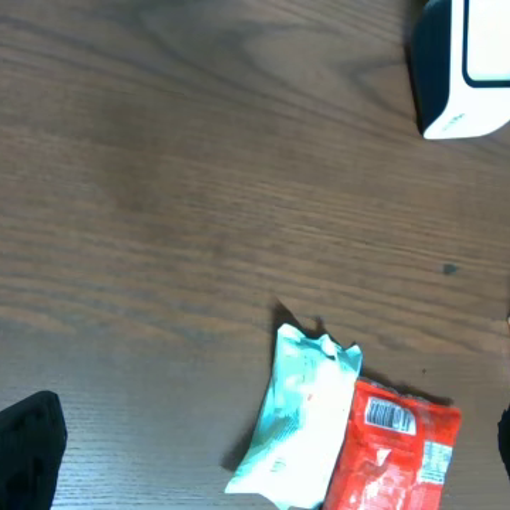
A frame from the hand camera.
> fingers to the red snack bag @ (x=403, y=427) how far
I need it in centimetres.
roughly 30.5 cm
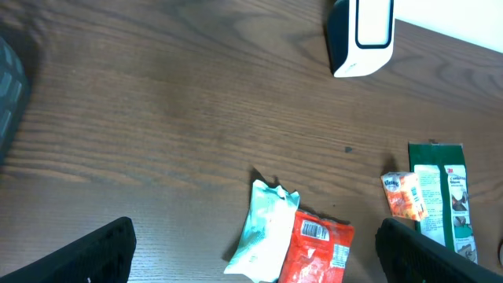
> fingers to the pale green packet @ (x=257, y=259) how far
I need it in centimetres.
roughly 27.1 cm
